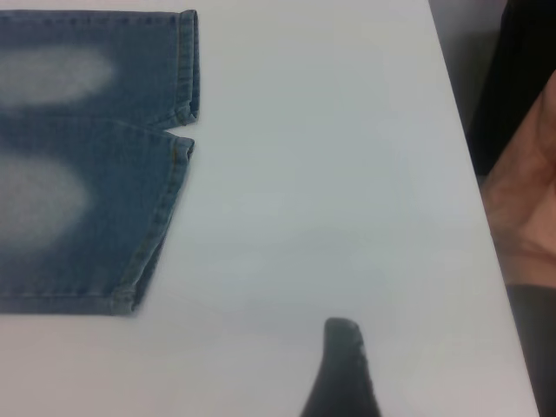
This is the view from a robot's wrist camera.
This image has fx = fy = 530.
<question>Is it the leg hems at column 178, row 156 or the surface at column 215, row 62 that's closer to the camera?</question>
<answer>The leg hems at column 178, row 156.</answer>
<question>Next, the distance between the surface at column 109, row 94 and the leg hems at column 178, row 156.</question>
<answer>11.9 cm.</answer>
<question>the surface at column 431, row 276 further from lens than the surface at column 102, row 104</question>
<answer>No.</answer>
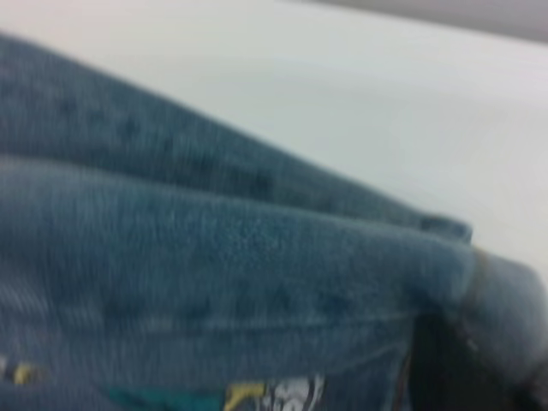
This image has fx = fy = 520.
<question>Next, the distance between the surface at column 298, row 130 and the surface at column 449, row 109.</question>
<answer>8.0 cm.</answer>
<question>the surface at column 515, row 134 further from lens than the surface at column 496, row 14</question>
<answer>No.</answer>
